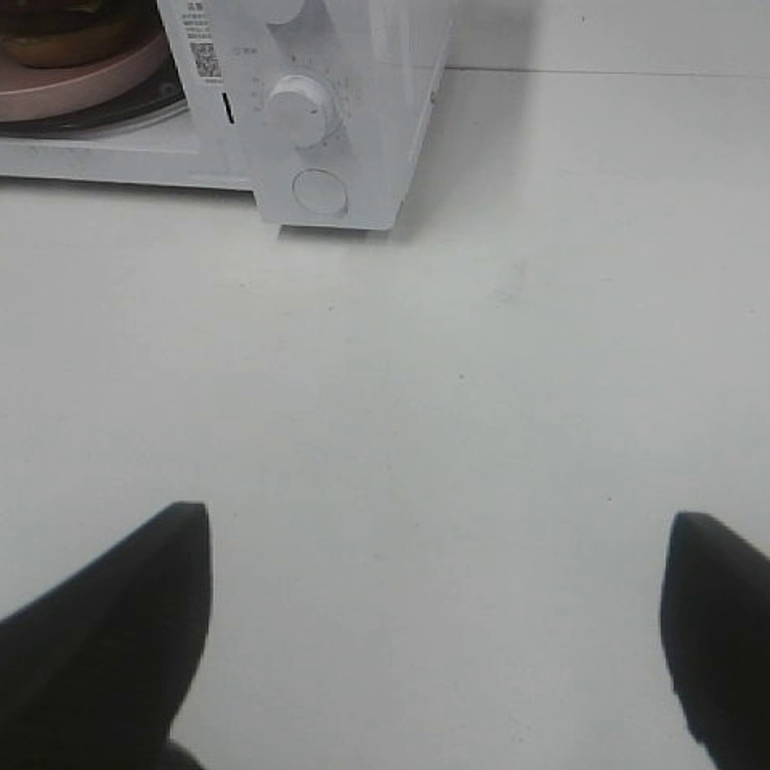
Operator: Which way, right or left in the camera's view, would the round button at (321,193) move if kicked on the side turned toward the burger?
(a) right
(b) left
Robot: a
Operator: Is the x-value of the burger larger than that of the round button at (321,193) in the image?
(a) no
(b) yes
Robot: a
